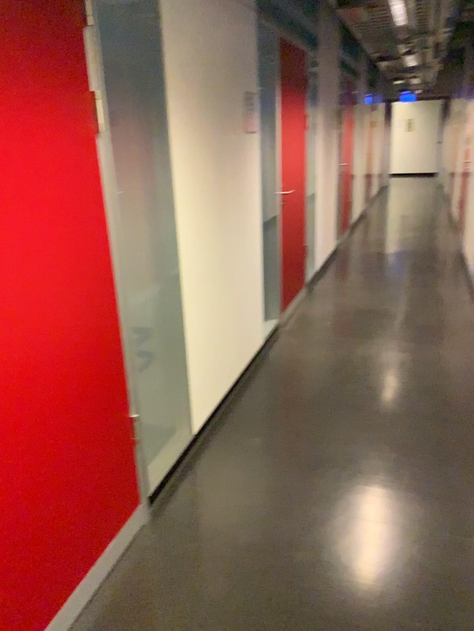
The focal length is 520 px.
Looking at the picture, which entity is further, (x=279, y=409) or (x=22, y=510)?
(x=279, y=409)

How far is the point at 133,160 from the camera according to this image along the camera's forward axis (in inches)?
81.9

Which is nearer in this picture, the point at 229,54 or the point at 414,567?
the point at 414,567

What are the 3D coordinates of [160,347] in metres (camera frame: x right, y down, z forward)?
(-0.34, 0.17, 2.35)

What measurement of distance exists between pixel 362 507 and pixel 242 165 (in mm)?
2051

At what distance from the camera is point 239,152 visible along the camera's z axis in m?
3.13

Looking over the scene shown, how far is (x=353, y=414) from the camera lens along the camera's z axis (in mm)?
2871

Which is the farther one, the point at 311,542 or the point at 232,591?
the point at 311,542

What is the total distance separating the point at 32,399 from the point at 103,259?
0.55 metres

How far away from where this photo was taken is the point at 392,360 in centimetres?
352

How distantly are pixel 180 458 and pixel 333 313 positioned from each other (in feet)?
7.79

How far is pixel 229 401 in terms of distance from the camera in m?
3.06

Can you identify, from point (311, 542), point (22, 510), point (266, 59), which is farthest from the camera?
point (266, 59)

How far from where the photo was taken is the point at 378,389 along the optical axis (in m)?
3.13

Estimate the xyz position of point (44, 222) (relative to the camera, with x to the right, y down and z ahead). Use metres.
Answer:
(-0.54, -0.24, 1.48)

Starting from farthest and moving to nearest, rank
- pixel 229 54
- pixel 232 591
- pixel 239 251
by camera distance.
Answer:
pixel 239 251
pixel 229 54
pixel 232 591

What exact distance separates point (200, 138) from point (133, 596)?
1952 millimetres

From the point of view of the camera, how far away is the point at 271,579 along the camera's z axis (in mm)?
1822

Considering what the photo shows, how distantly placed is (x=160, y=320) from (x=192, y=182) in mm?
670

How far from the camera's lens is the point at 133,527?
2.07 m

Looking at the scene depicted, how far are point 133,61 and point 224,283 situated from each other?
133cm

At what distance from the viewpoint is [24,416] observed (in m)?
1.45

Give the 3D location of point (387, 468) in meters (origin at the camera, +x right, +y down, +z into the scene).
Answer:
(0.69, 0.73, 2.40)
